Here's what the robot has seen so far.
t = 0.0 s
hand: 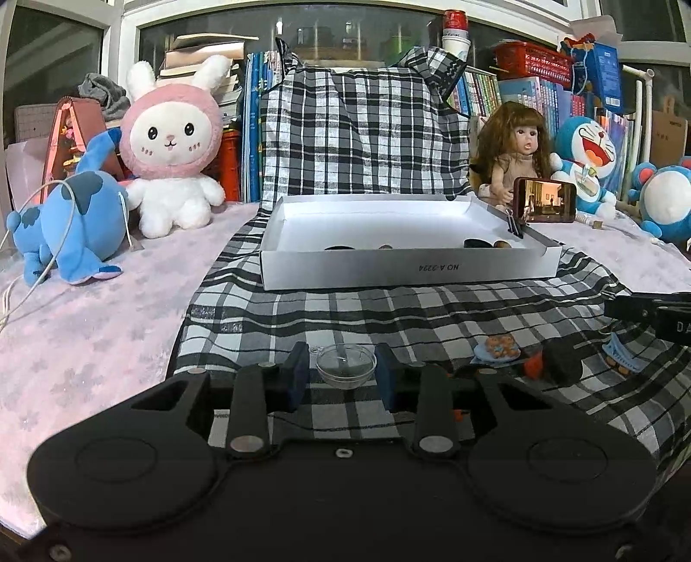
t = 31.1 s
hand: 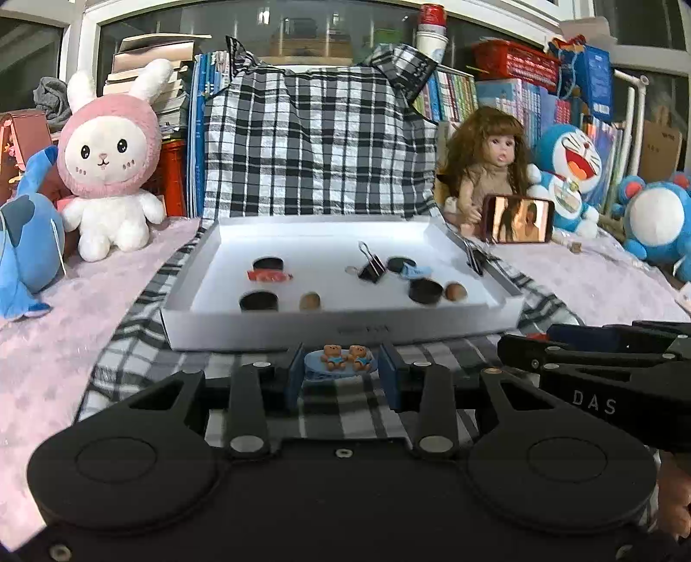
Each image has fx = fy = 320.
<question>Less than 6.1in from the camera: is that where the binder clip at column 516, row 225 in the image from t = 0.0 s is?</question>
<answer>no</answer>
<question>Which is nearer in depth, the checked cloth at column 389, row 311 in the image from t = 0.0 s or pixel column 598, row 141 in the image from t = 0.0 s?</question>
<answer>the checked cloth at column 389, row 311 in the image from t = 0.0 s</answer>
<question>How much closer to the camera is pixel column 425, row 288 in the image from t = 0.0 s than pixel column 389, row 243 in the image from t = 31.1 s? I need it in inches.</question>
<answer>6.2in</answer>
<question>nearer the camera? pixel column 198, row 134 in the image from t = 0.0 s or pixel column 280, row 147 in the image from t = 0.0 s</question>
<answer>pixel column 198, row 134 in the image from t = 0.0 s</answer>
